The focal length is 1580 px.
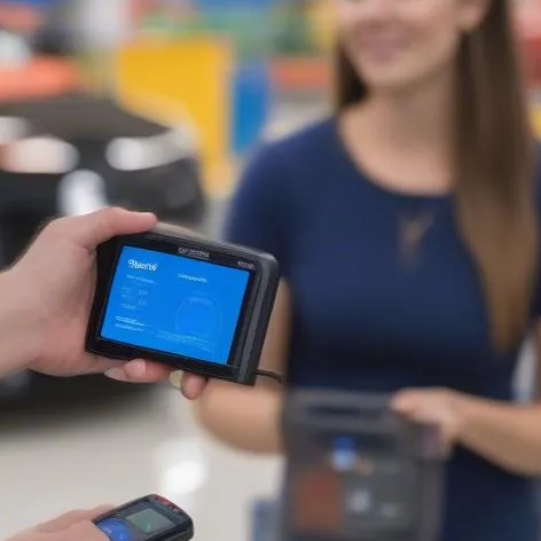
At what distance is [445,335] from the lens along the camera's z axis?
7.19 ft

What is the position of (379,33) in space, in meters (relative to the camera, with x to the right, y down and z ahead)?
(0.16, -0.34, 2.28)

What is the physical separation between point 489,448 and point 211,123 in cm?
1163

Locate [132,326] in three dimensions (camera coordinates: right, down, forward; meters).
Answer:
(-0.12, 0.05, 1.39)

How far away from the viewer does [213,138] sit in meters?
13.7

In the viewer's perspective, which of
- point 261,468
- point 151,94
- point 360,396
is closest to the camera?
point 360,396

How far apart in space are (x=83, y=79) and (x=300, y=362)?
39.3ft

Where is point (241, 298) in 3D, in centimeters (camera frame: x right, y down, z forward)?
(-3, 2, 137)

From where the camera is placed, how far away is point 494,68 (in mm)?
2331

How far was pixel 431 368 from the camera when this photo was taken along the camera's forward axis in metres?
2.22

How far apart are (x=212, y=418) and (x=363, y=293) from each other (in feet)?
1.05

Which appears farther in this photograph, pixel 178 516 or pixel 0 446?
pixel 0 446

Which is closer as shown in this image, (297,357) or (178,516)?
(178,516)

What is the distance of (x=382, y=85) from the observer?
2.29 m

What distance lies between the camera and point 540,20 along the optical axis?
9.47m

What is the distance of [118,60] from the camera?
45.4ft

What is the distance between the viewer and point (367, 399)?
2.15 metres

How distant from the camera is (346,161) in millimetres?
2265

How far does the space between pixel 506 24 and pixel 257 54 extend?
506 inches

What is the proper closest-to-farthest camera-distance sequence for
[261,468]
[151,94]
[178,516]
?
[178,516] < [261,468] < [151,94]

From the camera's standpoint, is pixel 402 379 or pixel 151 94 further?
pixel 151 94

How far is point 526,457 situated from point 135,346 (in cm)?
94

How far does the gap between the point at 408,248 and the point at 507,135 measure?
220mm
